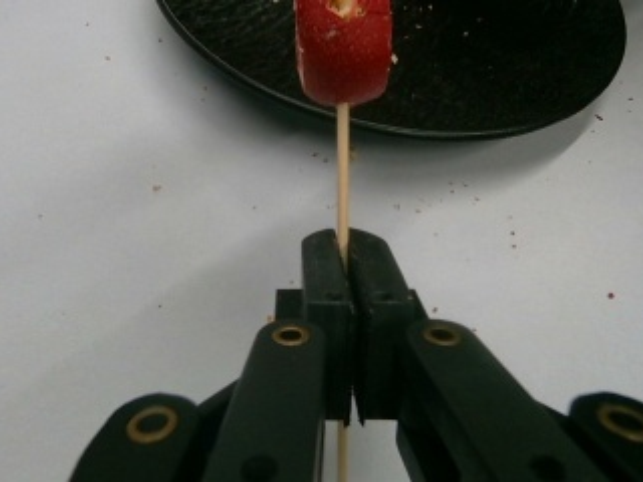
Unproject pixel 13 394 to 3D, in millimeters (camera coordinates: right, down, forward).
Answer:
(-81, 40, 109)

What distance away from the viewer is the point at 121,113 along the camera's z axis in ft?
0.523

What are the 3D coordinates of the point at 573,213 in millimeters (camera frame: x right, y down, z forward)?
(93, -10, 167)

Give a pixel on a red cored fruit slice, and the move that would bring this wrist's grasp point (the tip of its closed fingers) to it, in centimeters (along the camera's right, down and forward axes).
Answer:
(344,51), offset (0.2, -4.4, -3.0)

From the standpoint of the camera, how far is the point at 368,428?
0.105 m

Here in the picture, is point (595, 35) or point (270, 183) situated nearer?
point (270, 183)

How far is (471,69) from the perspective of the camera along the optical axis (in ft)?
0.599

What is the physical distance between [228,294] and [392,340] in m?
0.068

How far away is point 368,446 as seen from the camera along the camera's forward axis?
106 mm

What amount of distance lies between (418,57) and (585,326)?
120 millimetres

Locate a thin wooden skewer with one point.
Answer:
(340, 171)

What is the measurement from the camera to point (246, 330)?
4.99 inches

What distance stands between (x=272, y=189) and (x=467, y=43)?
114 millimetres

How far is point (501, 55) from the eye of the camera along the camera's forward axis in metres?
0.190

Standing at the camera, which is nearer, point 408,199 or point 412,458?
point 412,458

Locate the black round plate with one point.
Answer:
(513, 91)

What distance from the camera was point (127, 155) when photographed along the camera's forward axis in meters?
0.151

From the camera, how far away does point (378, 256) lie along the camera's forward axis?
9.1 centimetres

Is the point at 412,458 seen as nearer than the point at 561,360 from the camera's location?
Yes

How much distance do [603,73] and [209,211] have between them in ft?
0.528
